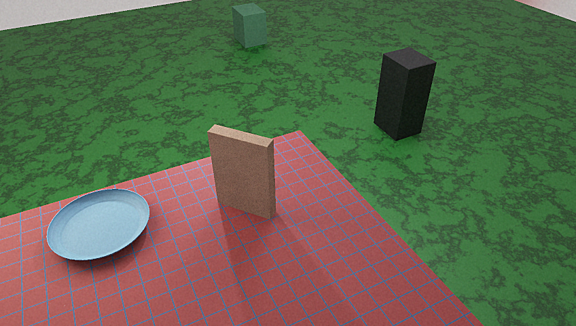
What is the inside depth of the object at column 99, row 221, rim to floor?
About 2.0 cm
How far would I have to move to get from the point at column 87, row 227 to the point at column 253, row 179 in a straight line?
About 42.7 cm
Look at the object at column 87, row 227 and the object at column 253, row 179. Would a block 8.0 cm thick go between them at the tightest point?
Yes
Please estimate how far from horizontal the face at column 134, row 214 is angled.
About 0 deg
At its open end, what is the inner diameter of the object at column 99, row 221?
About 23.2 cm
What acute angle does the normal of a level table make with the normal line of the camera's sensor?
About 51 deg
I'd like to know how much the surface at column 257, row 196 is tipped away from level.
About 90 deg
